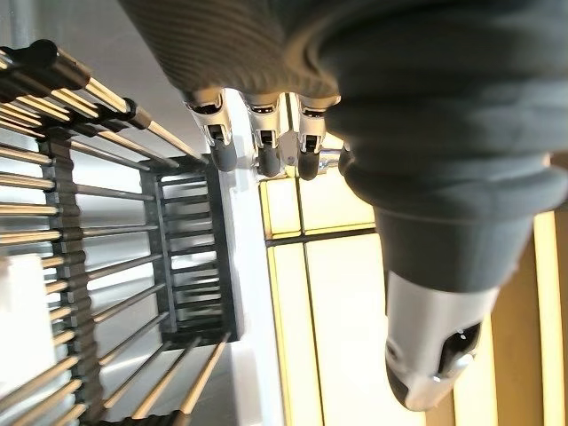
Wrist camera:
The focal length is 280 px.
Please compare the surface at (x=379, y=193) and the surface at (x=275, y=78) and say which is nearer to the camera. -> the surface at (x=379, y=193)
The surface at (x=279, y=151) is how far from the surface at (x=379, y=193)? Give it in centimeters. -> 12.7 cm
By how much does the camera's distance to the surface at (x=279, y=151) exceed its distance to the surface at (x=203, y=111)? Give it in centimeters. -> 6.0 cm
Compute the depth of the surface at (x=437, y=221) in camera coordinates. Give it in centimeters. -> 5.7 cm
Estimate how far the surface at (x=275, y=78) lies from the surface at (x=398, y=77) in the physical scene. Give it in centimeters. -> 4.5 cm
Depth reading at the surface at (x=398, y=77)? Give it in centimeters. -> 4.9 cm
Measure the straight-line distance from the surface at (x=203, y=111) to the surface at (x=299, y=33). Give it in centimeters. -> 7.4 cm
